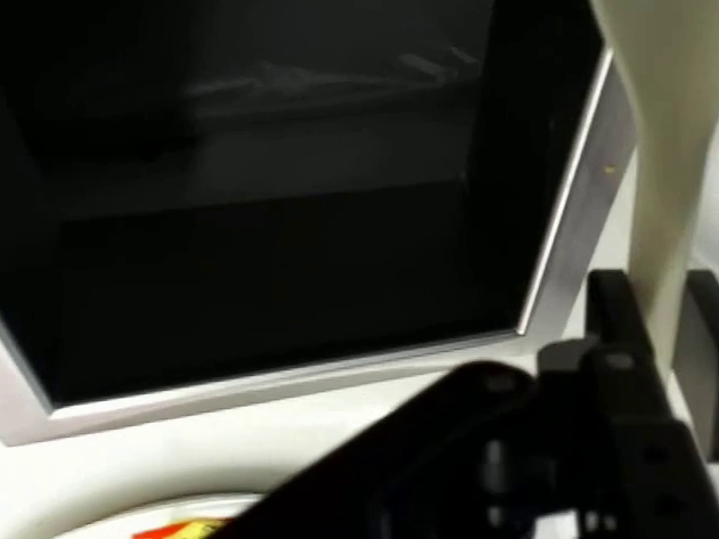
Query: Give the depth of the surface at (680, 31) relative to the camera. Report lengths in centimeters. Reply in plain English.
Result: The surface at (680, 31) appears at a camera distance of 13.5 cm.
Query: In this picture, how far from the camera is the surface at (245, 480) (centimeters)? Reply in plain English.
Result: In this image, the depth of the surface at (245, 480) is roughly 34.1 cm.
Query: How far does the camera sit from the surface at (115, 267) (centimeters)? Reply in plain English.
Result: The z-distance from the camera to the surface at (115, 267) is 30.0 cm.
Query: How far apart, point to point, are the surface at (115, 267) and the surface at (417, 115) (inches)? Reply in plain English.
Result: Going straight from the surface at (115, 267) to the surface at (417, 115) covers 8.0 in.
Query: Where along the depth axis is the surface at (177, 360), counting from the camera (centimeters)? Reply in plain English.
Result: The camera sees the surface at (177, 360) at a depth of 27.9 cm.
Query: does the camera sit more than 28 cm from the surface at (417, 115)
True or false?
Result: true
